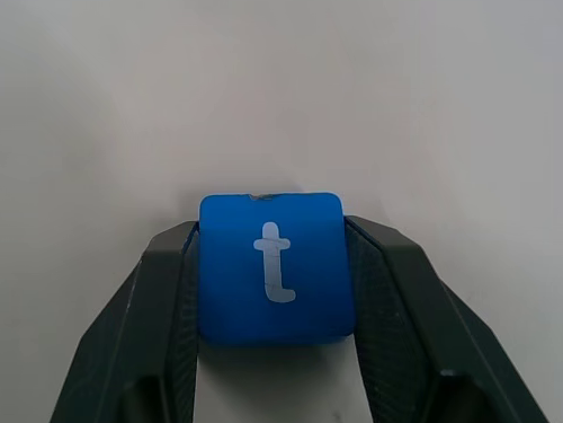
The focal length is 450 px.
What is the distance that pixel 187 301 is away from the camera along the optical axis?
2.85 inches

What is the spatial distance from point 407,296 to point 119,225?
2.68 inches

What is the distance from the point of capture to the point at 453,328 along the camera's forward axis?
0.064 metres

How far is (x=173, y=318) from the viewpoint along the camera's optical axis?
6.3 cm

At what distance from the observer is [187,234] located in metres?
0.085

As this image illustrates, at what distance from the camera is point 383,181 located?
116mm

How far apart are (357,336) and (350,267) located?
0.044 feet

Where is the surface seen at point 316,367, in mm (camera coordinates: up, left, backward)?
(-34, -8, -99)

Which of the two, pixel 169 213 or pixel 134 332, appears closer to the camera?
pixel 134 332

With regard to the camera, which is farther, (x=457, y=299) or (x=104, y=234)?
(x=104, y=234)

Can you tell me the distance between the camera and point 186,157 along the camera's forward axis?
11.2 cm

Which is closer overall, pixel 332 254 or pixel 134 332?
pixel 134 332

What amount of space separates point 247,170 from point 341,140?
27 millimetres

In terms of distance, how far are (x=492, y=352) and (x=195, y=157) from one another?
7.8cm

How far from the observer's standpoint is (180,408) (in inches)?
2.53

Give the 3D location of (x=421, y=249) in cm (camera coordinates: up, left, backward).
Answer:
(-0.6, -2.3, -7.7)

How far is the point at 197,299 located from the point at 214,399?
0.024m

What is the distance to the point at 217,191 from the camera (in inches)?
4.39

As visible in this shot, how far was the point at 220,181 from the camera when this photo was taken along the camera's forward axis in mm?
112

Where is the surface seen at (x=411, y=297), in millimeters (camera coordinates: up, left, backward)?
(-13, -19, -67)
